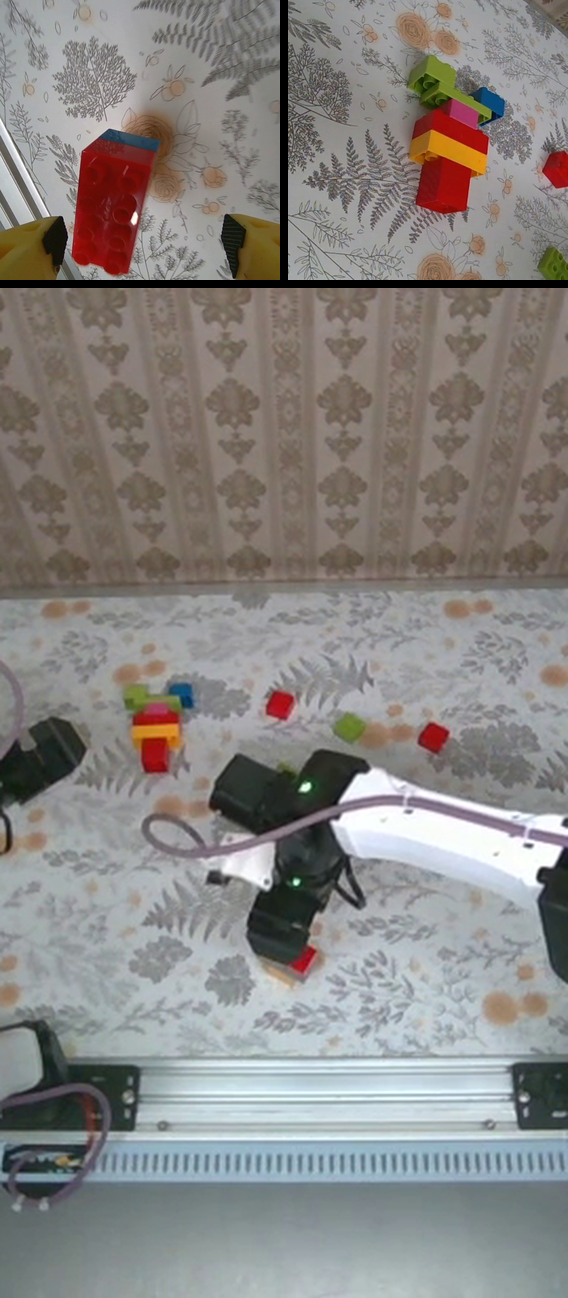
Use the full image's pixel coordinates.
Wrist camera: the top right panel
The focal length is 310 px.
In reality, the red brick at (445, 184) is 42 millimetres wide.
